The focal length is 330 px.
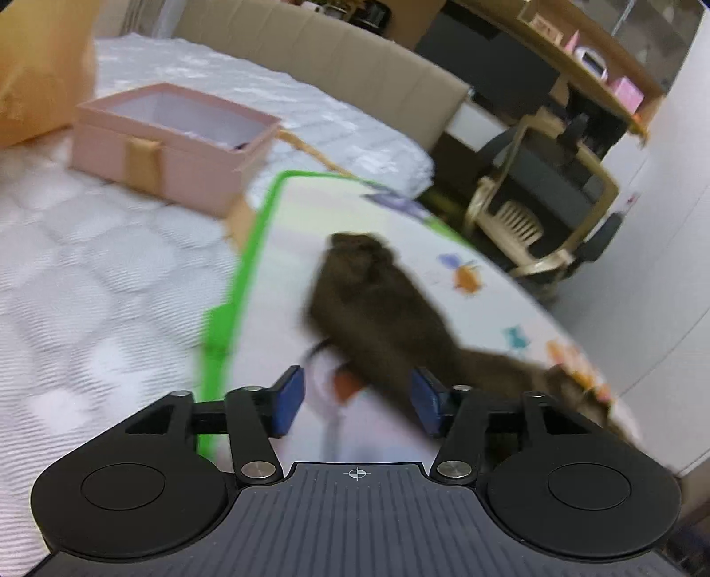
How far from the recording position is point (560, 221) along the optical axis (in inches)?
41.65

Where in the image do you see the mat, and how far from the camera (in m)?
(400, 213), 0.427 m

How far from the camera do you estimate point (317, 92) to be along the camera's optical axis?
1.037 metres

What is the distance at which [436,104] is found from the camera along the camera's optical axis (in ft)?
3.534

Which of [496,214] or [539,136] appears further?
[496,214]

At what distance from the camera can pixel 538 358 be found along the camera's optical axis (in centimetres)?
35.9

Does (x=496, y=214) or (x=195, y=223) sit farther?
(x=496, y=214)

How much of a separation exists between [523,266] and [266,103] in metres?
0.946

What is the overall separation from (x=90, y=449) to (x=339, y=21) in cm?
146.1

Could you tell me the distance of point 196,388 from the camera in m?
0.158

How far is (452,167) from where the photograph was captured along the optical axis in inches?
53.62

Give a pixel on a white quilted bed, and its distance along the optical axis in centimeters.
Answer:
(89, 275), 16.6 centimeters

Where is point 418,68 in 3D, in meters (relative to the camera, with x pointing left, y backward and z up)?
(-0.238, -1.023, 0.852)

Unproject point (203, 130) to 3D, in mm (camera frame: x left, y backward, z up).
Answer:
(200, -365, 216)

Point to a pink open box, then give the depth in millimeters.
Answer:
(173, 138), 218 millimeters

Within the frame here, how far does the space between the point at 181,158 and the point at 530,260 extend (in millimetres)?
1105

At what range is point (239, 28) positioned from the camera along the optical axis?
104.1 cm

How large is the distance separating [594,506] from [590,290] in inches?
59.20

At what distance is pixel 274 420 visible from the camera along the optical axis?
0.303 feet

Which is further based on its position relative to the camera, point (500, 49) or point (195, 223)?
point (500, 49)
